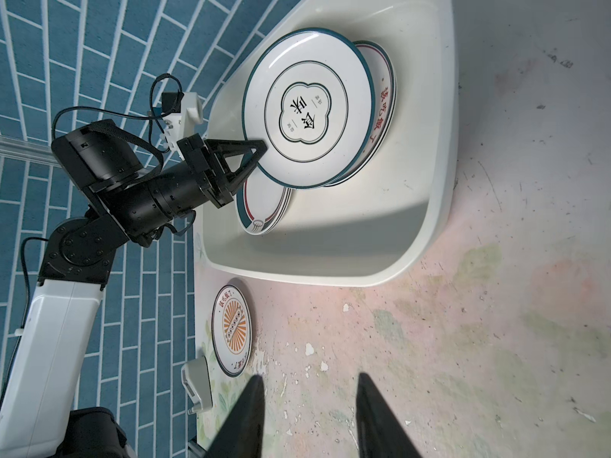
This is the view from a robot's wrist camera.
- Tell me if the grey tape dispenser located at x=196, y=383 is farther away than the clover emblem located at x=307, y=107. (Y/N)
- Y
